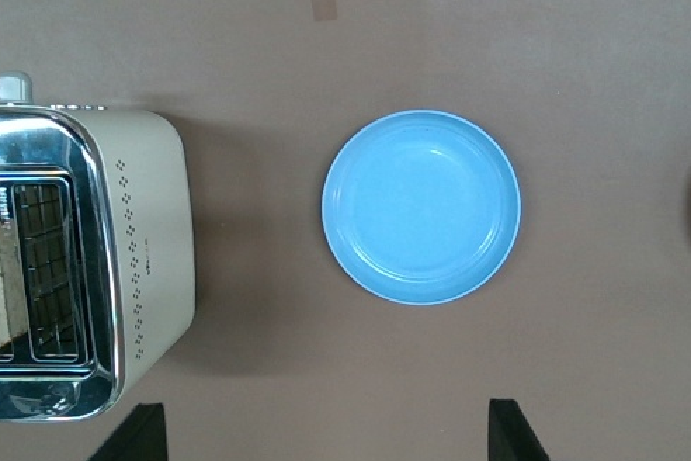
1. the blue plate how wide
19.9 cm
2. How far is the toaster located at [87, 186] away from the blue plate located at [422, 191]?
30.8 cm
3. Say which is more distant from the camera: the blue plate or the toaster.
the blue plate
